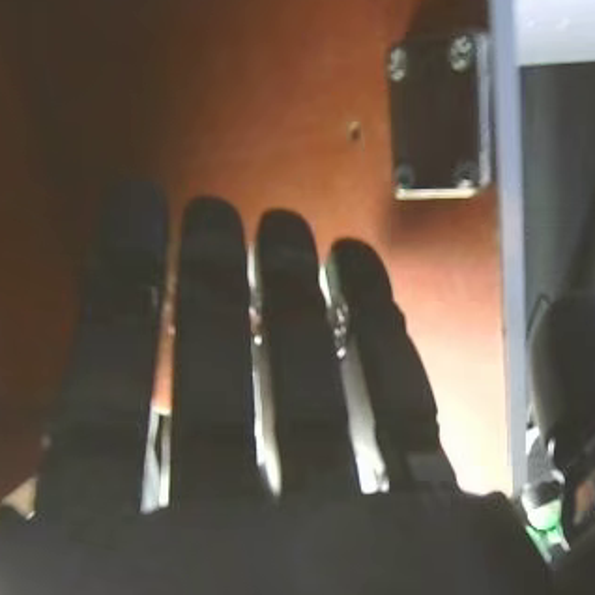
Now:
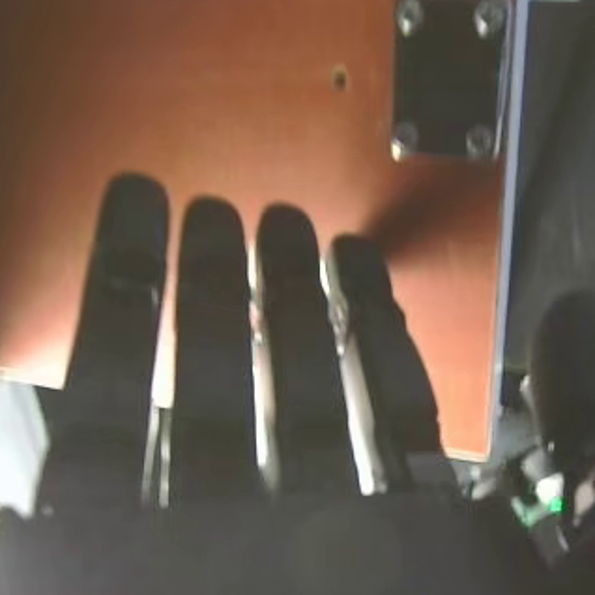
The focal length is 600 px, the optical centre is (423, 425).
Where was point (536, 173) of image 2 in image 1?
[591, 219]
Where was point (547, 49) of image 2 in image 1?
[592, 107]
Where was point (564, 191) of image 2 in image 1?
out of view
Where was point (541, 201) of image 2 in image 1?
out of view
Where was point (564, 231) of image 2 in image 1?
out of view
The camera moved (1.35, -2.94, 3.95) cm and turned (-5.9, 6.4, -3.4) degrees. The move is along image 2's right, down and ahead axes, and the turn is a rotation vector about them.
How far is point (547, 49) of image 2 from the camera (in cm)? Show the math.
In image 1: (592, 107)
Lens distortion: too large to triangulate
Depth ≈ 73.3 cm
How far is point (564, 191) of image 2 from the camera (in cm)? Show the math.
In image 1: out of view, so can't triangulate
Depth ≈ 83.0 cm
